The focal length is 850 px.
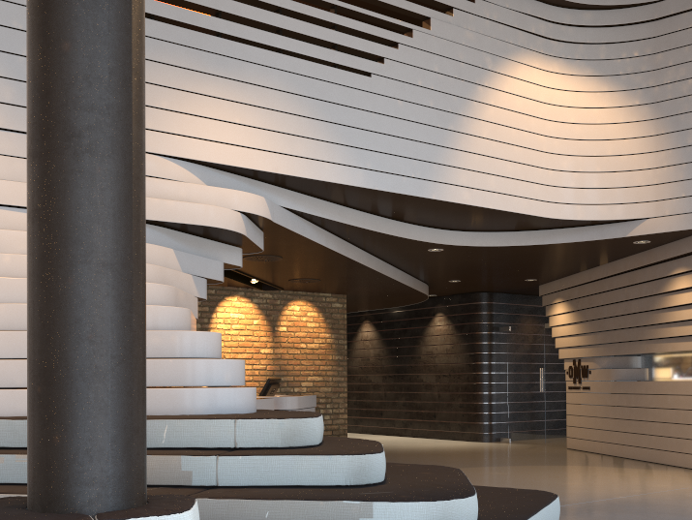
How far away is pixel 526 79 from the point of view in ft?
31.3

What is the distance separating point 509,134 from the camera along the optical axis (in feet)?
30.4

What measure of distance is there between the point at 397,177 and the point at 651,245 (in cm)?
387

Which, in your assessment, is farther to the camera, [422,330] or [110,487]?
[422,330]

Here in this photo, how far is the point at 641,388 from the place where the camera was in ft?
37.7

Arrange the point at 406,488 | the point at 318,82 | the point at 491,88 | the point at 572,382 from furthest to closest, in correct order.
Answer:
the point at 572,382, the point at 491,88, the point at 318,82, the point at 406,488

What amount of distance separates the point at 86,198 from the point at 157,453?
2168 mm

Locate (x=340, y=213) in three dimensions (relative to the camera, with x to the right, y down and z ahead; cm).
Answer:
(-6, -46, 868)

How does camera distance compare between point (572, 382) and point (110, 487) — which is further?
point (572, 382)

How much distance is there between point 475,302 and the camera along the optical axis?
15.5m

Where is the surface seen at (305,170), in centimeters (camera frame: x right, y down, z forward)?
(-36, -76, 759)

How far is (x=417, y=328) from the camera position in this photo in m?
16.6

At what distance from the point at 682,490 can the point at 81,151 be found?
7.49 meters

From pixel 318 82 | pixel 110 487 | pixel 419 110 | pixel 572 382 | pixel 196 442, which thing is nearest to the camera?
pixel 110 487

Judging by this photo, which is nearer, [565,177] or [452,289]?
[565,177]

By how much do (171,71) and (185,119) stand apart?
379 mm

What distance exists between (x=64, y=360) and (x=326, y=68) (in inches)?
224

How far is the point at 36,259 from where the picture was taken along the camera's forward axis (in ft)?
8.74

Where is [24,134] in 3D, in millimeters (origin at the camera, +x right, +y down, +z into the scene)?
(-2273, -880, 6152)

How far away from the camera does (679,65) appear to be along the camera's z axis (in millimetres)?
9590

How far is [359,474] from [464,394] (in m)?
11.4

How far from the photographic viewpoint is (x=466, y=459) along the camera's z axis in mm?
11758

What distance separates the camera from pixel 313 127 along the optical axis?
25.3 feet
